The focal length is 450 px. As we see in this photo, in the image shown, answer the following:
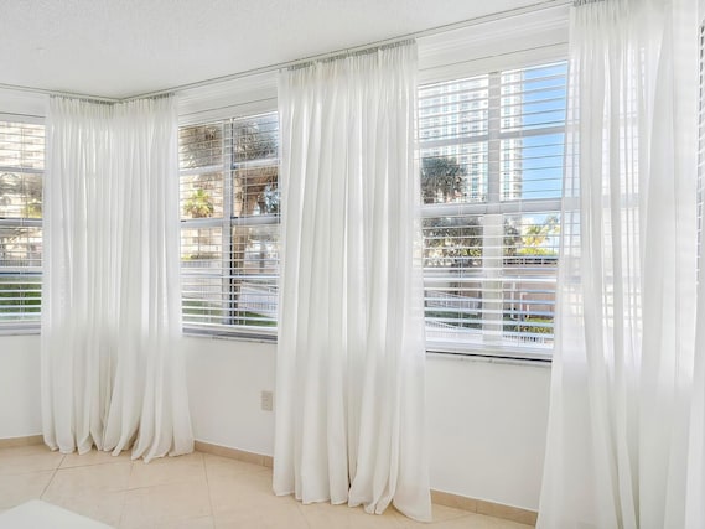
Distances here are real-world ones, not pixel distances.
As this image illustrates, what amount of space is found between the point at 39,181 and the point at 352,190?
245 centimetres

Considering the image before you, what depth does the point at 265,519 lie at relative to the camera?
7.36 ft

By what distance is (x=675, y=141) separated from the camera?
178 centimetres

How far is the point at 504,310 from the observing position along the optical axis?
2323 millimetres

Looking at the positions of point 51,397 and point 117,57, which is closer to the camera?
point 117,57

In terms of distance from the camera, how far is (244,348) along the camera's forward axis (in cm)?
294

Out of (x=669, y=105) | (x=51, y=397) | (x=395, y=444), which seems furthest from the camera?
(x=51, y=397)

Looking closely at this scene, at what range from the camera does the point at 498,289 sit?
233cm

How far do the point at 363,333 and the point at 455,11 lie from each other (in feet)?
5.41

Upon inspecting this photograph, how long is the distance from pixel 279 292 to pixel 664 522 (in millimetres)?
2010

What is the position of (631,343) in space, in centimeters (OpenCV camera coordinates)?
(117, 33, 189)

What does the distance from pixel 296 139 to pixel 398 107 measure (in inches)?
24.1

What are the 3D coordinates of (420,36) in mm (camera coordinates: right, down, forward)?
(349, -1166, 2292)

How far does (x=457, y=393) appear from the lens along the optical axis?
2.37 meters

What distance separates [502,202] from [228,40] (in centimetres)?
167

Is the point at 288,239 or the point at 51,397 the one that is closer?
the point at 288,239

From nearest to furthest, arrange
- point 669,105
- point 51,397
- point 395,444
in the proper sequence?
1. point 669,105
2. point 395,444
3. point 51,397

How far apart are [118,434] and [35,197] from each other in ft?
5.93

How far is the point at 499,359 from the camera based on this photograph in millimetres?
2277

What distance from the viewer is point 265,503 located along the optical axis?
2402mm

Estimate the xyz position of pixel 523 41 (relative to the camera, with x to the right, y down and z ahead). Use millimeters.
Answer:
(857, -1118, 2251)

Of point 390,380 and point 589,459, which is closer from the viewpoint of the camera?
point 589,459

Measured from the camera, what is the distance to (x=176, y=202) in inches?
118
